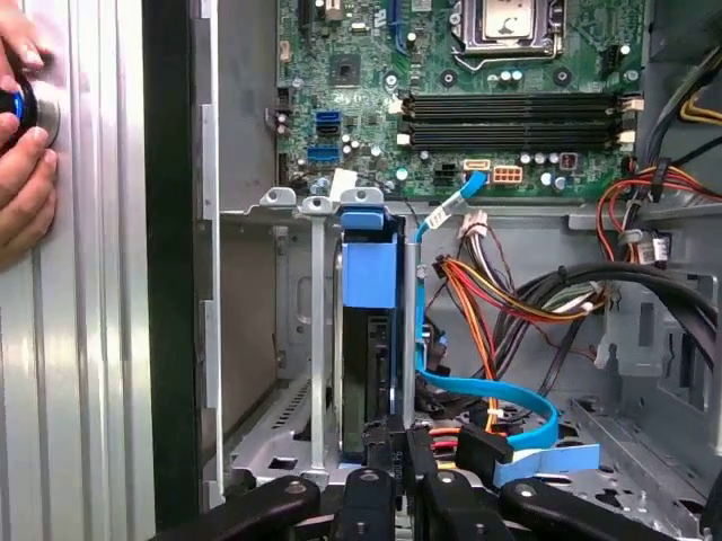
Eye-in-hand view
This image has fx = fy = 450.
* **depth order the spot at (284, 398) vs the spot at (205, 249) - farther:** The spot at (284, 398)
* **lens-to-disk near (371, 339) distance:** 19 cm
* **lens-to-spot at (172, 282) distance:** 18 cm
* **the spot at (554, 135) depth value:** 30 cm
* **the spot at (213, 266) camera distance:** 18 cm
* **nearer item, the spot at (467, 107) vs the spot at (377, 379):** The spot at (377, 379)
* **range the spot at (172, 282) to the disk near (371, 339):** 8 cm
* **true distance the spot at (205, 249) to the spot at (467, 107):** 21 cm
